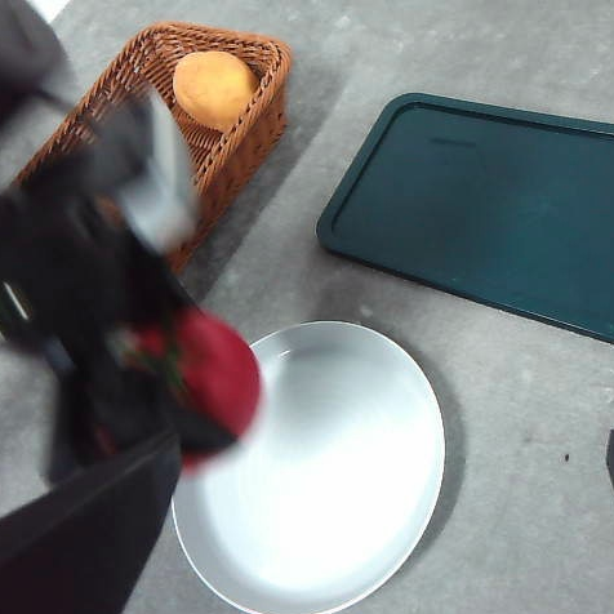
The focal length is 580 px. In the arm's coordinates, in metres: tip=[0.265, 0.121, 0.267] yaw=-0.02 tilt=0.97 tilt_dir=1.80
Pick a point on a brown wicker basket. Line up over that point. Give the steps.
Brown wicker basket: pixel (226, 158)
Going straight down, the gripper lands at: (535, 585)
Error right in the image ≈ -0.192 m
Error up in the image ≈ 0.297 m
Image right, in the arm's axes = (cos(yaw), sin(yaw)) = (cos(-0.02), sin(-0.02)) = (1.000, -0.020)
Image up, in the arm's axes = (-sin(yaw), cos(yaw)) = (0.020, 1.000)
Move = error right · image right + error up · image up = -0.192 · (1.000, -0.020) + 0.297 · (0.020, 1.000) = (-0.186, 0.301) m
Target = tip + move = (0.265, 0.121) + (-0.186, 0.301) = (0.079, 0.422) m
Length of the move = √((-0.186)² + 0.301²) = 0.354 m
Lined up before moving (within 0.02 m)? 0.354 ≥ 0.02, so no
